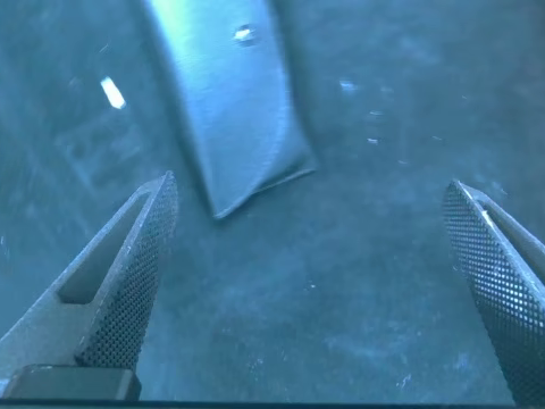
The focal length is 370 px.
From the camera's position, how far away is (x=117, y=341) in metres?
0.085

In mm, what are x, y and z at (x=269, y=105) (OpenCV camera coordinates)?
(-1, -52, 196)

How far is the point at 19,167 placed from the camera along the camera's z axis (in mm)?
228

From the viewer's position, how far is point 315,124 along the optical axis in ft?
0.745

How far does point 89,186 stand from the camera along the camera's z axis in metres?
0.234

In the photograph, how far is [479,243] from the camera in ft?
0.340

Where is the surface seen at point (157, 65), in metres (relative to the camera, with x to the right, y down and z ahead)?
(-0.066, -0.080, 0.214)

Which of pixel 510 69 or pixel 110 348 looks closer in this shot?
pixel 110 348

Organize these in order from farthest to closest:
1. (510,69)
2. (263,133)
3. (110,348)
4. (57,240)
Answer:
1. (57,240)
2. (510,69)
3. (263,133)
4. (110,348)

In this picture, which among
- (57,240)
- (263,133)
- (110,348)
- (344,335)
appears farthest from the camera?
(344,335)

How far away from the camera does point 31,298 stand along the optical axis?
25.5 cm

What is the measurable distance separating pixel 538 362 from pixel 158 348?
251 mm

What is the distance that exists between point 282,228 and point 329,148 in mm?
62

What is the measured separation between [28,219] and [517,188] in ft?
1.054

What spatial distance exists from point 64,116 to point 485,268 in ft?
0.750

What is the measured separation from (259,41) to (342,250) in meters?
0.143

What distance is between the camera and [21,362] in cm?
6.9

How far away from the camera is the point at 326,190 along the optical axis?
240mm

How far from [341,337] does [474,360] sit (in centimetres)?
11.1

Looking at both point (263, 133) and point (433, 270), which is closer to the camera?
point (263, 133)

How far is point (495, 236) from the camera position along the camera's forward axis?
9.6 centimetres

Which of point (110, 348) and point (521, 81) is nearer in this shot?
point (110, 348)

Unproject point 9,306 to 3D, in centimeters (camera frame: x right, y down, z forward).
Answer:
(-18.1, 7.0, 25.6)
